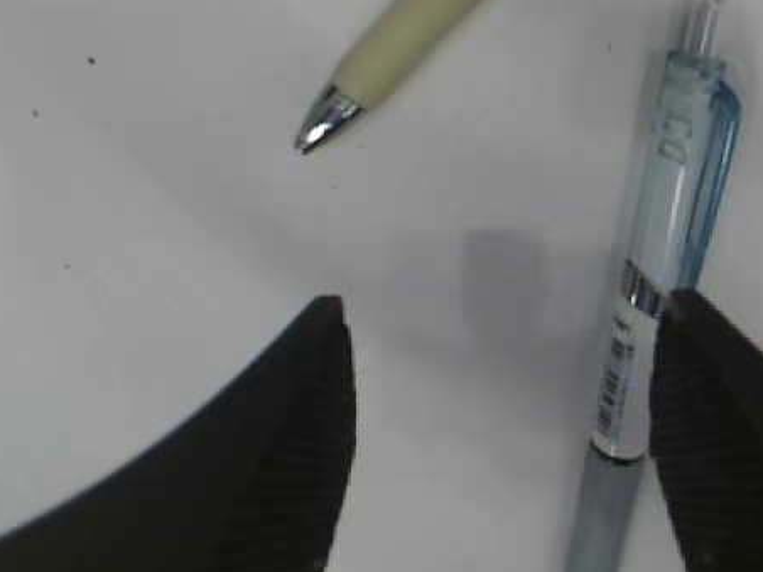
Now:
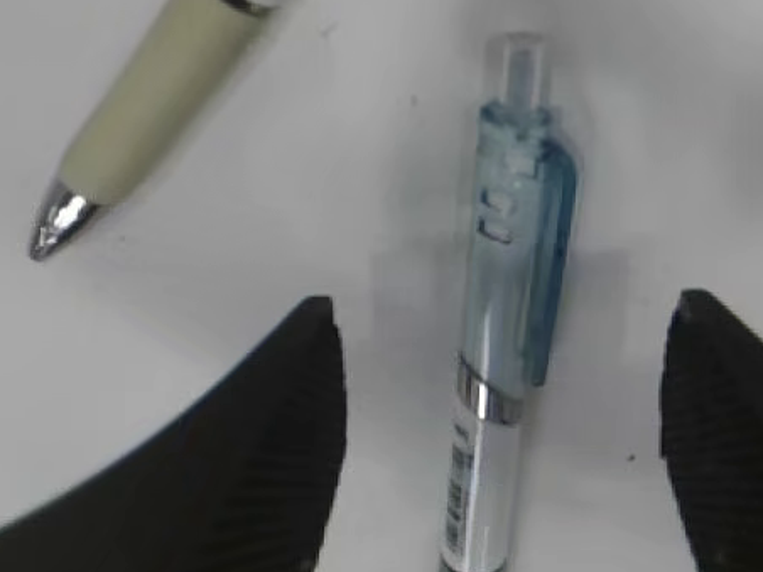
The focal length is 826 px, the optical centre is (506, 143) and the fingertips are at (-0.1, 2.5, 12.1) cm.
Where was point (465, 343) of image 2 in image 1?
[633, 248]
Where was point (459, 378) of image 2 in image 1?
[625, 280]
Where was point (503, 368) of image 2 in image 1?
[665, 271]
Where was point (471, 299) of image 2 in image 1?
[643, 210]
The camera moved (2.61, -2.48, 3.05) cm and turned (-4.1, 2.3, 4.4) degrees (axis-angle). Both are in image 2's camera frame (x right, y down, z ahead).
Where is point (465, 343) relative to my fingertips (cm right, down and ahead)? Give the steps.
Match in image 1: (633, 248)
Lens distortion: small
Without the rotation = (633, 248) rotated by (4.1, -2.3, -4.4) degrees = (604, 179)
Parallax in y = 179 - 343 = -164 px
Pixels from centre = 179 - 143 = 36 px
Depth = (focal length * move down - pixels from centre * move ahead) / parallax = (826 * (-2.48) - 36 * 3.05) / (-164) = (-2048.48 - 109.8) / (-164) = -2158.28 / (-164) = 13.2 cm
Right of the camera = (x - centre x) * depth / focal length = (465 - 506) * 13.2 / 826 = -0.7 cm
Down from the camera = (y - centre y) * depth / focal length = (343 - 143) * 13.2 / 826 = 3.2 cm
From the fingertips = (right, down, depth) - fingertips = (-0.7, 3.2, 13.2) - (-0.1, 2.5, 12.1) = (-0.6, 0.7, 1.1) cm
Between the fingers? maybe
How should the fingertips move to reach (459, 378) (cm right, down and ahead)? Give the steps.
Match in image 1: (625, 280)
Lens distortion: small
Without the rotation = (625, 280) rotated by (4.1, -2.3, -4.4) degrees = (598, 211)
Parallax in y = 211 - 378 = -167 px
Pixels from centre = 211 - 143 = 68 px
Depth = (focal length * move down - pixels from centre * move ahead) / parallax = (826 * (-2.48) - 68 * 3.05) / (-167) = (-2048.48 - 207.4) / (-167) = -2255.88 / (-167) = 13.5 cm
Right of the camera = (x - centre x) * depth / focal length = (459 - 506) * 13.5 / 826 = -0.8 cm
Down from the camera = (y - centre y) * depth / focal length = (378 - 143) * 13.5 / 826 = 3.8 cm
From the fingertips = (right, down, depth) - fingertips = (-0.8, 3.8, 13.5) - (-0.1, 2.5, 12.1) = (-0.7, 1.3, 1.4) cm
Between the fingers? maybe
